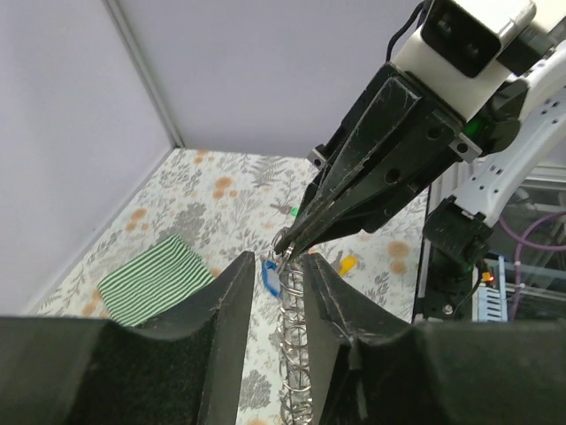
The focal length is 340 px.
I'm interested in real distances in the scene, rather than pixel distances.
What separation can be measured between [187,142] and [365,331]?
3.468ft

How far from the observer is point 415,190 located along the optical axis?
0.231 meters

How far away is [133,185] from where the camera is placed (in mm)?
923

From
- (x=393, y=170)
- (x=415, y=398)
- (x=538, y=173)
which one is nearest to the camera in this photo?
(x=415, y=398)

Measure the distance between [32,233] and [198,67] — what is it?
20.62 inches

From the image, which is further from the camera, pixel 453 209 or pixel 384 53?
pixel 384 53

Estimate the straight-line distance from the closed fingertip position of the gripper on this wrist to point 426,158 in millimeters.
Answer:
110

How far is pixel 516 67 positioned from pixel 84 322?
215 millimetres

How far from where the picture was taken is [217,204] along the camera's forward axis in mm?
812

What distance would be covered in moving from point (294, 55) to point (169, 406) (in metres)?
0.787

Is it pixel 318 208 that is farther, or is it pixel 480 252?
pixel 480 252

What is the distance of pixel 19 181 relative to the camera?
65.8 centimetres

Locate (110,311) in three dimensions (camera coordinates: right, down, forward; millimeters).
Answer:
(-331, 179, 649)

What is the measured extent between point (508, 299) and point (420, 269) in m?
0.139

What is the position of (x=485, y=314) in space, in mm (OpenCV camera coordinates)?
(313, 152, 530)

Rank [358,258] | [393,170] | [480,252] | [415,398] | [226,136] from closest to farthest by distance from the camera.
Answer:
[415,398], [393,170], [480,252], [358,258], [226,136]

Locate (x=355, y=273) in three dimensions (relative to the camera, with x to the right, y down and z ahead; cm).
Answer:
(12.8, 10.1, 62.1)

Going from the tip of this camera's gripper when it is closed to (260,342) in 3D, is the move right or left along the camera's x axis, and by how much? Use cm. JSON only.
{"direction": "left", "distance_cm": 3.7}

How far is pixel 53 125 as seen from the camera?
70.5 centimetres

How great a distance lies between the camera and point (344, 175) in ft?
0.679

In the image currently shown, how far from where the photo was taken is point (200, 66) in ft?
2.748

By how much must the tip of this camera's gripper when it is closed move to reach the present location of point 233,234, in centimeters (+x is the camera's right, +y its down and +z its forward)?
(-10.6, 1.8, 59.0)

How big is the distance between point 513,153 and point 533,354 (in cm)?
51.9

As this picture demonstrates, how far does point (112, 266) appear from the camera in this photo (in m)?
0.739

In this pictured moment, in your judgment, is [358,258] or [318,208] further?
[358,258]

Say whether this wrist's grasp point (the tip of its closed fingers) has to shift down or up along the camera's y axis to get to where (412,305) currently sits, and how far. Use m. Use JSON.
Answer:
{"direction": "down", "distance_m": 0.127}

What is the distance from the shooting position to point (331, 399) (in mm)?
66
